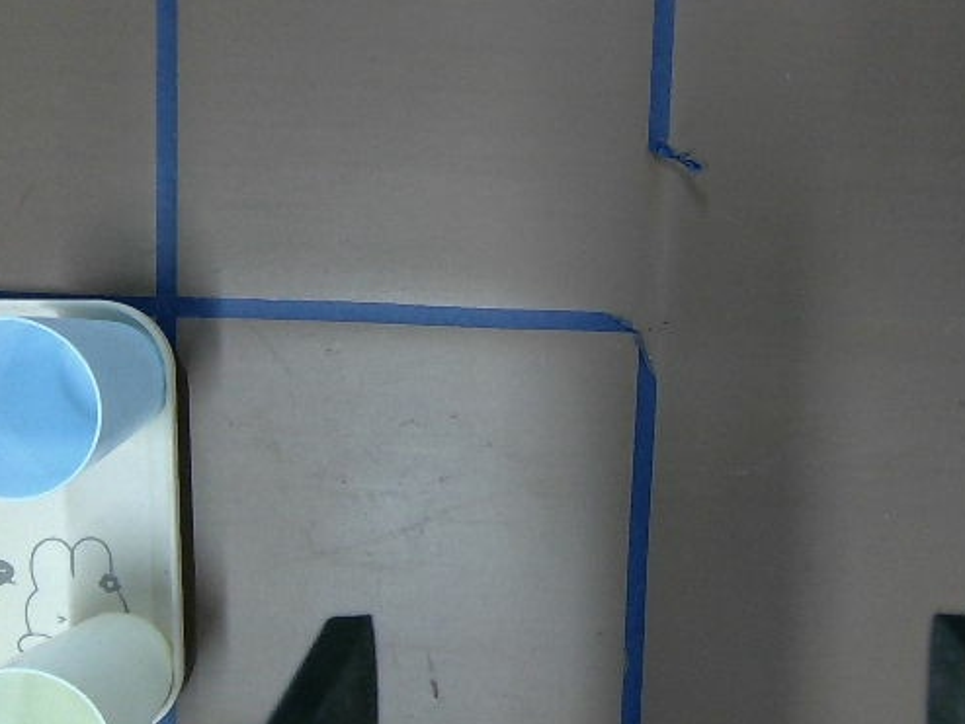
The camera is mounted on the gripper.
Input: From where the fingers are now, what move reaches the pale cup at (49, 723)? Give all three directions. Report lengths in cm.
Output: 28.2cm left, 17.9cm down, 26.4cm forward
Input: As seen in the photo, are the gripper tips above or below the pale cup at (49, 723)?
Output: Above
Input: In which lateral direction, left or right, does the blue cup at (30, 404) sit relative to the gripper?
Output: Left
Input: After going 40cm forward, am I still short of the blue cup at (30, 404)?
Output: No
